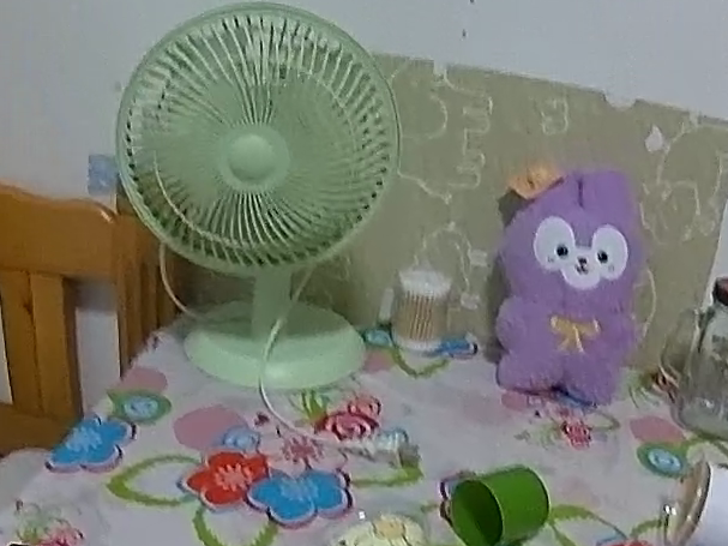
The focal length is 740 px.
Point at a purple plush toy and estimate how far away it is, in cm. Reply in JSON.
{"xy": [572, 285], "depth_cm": 65.6}
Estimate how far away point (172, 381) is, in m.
0.639
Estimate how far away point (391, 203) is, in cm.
74.7
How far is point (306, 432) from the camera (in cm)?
59.1
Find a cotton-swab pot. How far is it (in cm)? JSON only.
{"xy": [422, 309], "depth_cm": 73.6}
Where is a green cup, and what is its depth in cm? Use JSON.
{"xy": [500, 510], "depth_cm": 45.4}
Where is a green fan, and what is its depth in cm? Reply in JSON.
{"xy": [254, 213], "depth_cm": 54.4}
